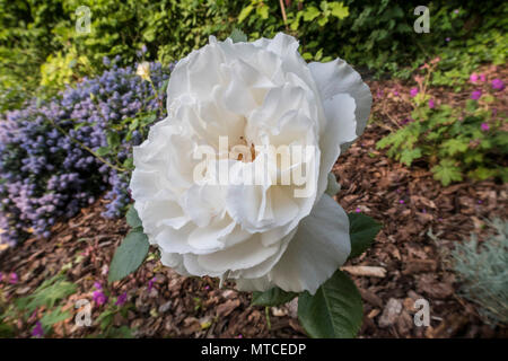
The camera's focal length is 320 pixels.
Give me the width of the green leaf located at (332,309), please. Give it in centimeters. No need to be exact. Tell me briefly. -> 3 cm, roughly.
Longest side of the wood chip located at (366,271) — how long, in centimeters? No need to be exact. Tell me briefly. -> Looks like 5 cm.
